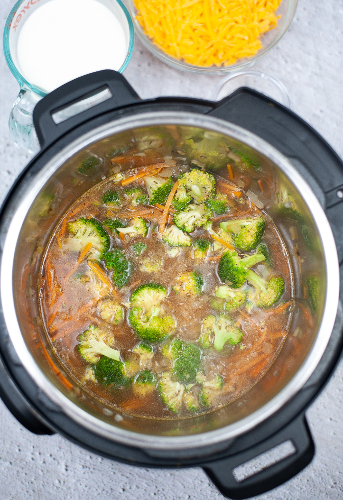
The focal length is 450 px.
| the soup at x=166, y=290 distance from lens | 38 cm |
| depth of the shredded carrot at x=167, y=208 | 39 cm |
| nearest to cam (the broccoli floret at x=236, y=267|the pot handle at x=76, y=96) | the pot handle |
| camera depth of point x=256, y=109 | 33 cm |
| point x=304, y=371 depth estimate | 33 cm |
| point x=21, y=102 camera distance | 42 cm |
